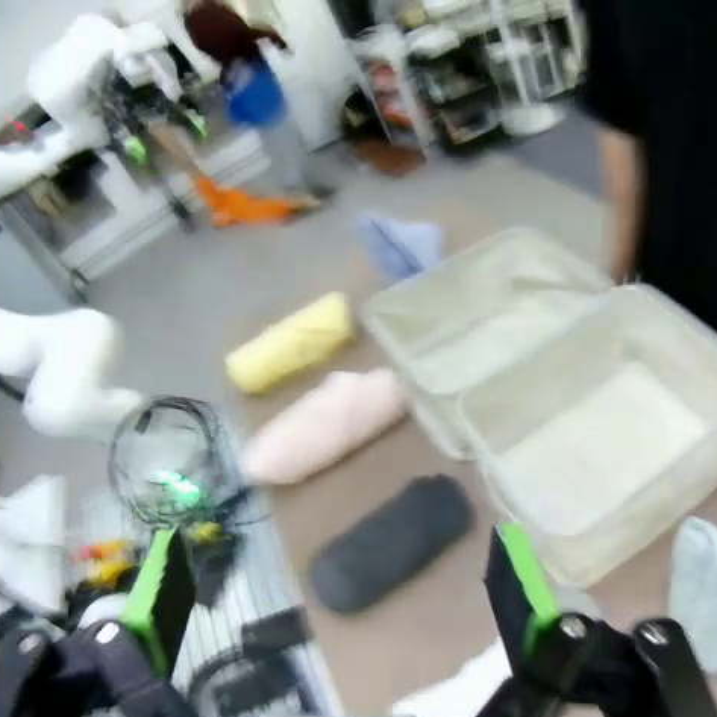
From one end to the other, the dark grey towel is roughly 0.21 m.
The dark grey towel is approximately 0.09 m in width.
